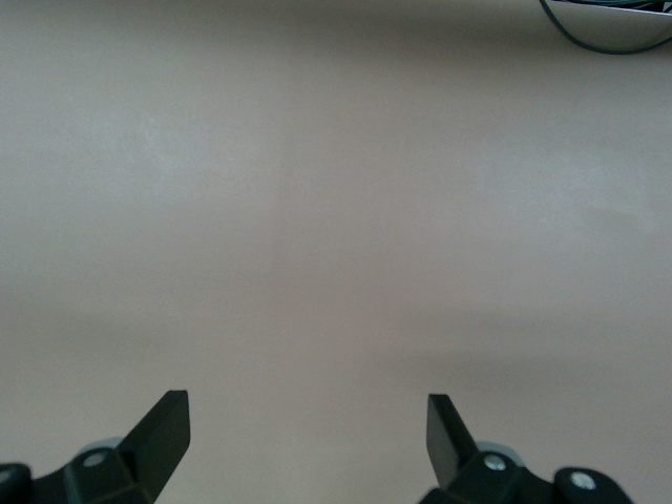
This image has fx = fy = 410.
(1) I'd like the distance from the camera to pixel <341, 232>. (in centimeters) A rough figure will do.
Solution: 61 centimeters.
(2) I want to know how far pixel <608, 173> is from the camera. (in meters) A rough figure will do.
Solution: 0.61 meters.
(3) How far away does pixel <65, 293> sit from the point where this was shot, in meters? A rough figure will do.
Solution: 0.61 meters.
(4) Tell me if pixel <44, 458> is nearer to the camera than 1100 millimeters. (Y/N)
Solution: Y.
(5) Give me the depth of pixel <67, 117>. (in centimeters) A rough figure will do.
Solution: 58 centimeters.
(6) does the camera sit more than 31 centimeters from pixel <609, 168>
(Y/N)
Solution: Y.
